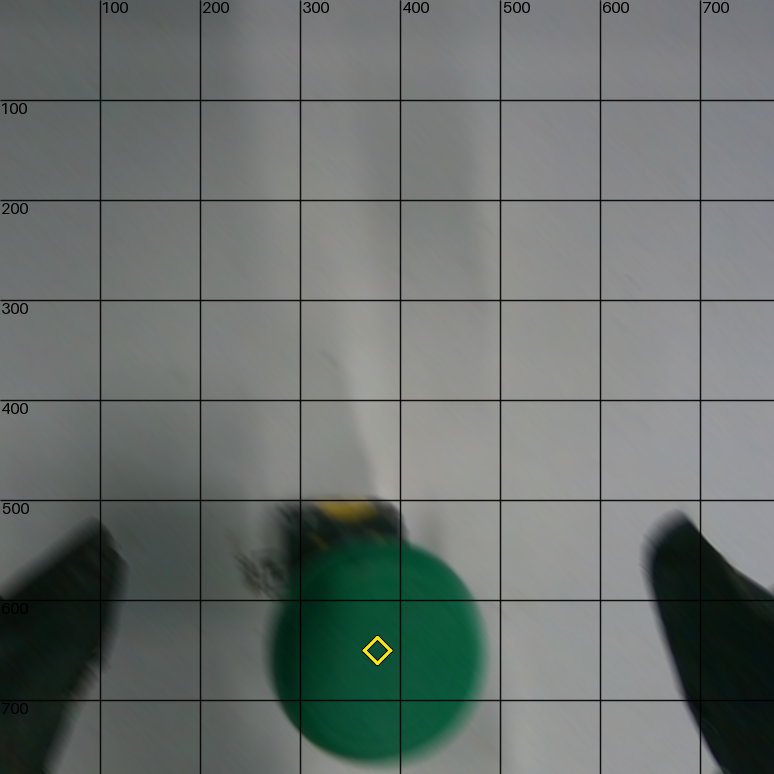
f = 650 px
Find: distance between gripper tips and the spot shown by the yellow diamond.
0.021 metres
